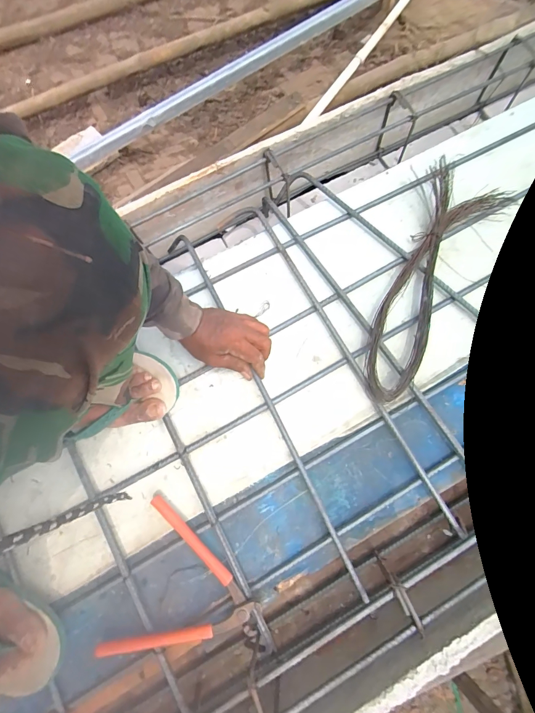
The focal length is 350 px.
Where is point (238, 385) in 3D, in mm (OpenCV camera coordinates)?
(-48, 47, 582)

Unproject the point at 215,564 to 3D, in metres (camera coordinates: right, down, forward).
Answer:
(-0.074, 0.294, 0.502)

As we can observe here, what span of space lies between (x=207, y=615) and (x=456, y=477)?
42.2cm

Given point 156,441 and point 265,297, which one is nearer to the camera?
point 156,441

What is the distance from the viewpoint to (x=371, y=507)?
1.776ft

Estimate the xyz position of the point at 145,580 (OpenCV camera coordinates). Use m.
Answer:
(-0.176, 0.326, 0.514)

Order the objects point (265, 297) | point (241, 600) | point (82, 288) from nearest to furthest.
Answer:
1. point (82, 288)
2. point (241, 600)
3. point (265, 297)

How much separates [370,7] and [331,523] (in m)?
1.715

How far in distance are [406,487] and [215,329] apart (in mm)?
375

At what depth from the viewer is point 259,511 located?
537 mm

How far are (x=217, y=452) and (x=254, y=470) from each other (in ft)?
0.207

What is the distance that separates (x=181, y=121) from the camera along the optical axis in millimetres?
1238

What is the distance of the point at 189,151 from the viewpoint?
3.921ft

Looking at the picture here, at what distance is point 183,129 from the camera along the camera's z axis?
1223 millimetres

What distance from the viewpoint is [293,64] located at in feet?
4.251

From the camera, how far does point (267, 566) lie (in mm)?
518

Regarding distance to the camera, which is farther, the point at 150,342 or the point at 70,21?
the point at 70,21

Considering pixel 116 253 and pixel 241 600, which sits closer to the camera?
pixel 116 253

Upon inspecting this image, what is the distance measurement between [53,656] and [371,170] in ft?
3.276

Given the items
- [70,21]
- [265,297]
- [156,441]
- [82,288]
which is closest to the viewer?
[82,288]

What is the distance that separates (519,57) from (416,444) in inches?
32.32

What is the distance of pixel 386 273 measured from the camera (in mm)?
625

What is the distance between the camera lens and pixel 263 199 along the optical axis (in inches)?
26.22
